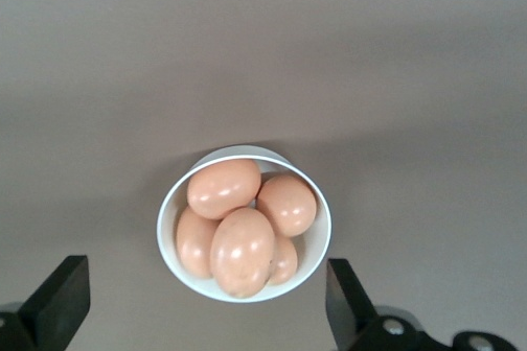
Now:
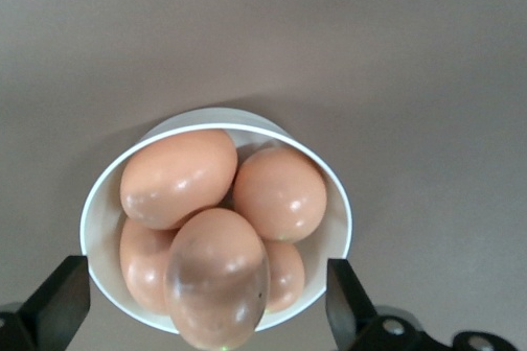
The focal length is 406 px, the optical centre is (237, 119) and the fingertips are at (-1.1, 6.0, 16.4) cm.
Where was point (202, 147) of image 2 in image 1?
[239, 170]
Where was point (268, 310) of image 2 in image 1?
[270, 282]
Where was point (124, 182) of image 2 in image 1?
[191, 187]
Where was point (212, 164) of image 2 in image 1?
[246, 181]
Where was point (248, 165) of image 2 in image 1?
[267, 183]
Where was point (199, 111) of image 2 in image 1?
[236, 146]
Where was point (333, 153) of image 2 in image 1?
[323, 181]
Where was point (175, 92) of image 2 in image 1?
[222, 133]
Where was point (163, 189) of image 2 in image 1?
[215, 193]
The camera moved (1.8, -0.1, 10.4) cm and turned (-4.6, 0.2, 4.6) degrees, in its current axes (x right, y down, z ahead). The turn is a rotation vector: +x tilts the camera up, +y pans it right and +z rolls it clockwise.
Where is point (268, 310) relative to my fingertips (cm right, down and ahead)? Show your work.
In image 1: (270, 282)
Lens distortion: small
Without the rotation = (270, 282) rotated by (4.6, -0.2, -4.6) degrees = (279, 242)
Parallax in y = 242 - 310 = -68 px
Pixels from centre = 242 - 119 = 123 px
Depth = (focal length · move down - pixels from centre · move ahead) / parallax = (406 · (-0.1) - 123 · 10.4) / (-68) = (-40.6 - 1279.2) / (-68) = -1319.8 / (-68) = 19.4 cm
Right of the camera = (x - centre x) · depth / focal length = (268 - 237) · 19.4 / 406 = 1.5 cm
Down from the camera = (y - centre y) · depth / focal length = (310 - 119) · 19.4 / 406 = 9.1 cm
Offset = (right, down, depth) - fingertips = (1.5, 9.1, 19.4) - (-1.1, 6.0, 16.4) = (2.6, 3.1, 3.0) cm
Is that point where the fingertips would close? no
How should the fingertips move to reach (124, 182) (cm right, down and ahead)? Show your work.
In image 1: (191, 187)
Lens distortion: small
Without the rotation = (191, 187) rotated by (4.6, -0.2, -4.6) degrees = (194, 157)
Parallax in x = 194 - 124 = 70 px
Pixels from centre = 194 - 237 = -43 px
Depth = (focal length · move right - pixels from centre · move ahead) / parallax = (406 · 1.8 - (-43) · 10.4) / 70 = (730.8 - (-447.2)) / 70 = 1178 / 70 = 16.8 cm
Right of the camera = (x - centre x) · depth / focal length = (124 - 237) · 16.8 / 406 = -4.7 cm
Down from the camera = (y - centre y) · depth / focal length = (182 - 119) · 16.8 / 406 = 2.6 cm
Offset = (right, down, depth) - fingertips = (-4.7, 2.6, 16.8) - (-1.1, 6.0, 16.4) = (-3.6, -3.4, 0.4) cm
Is that point where the fingertips would close? no
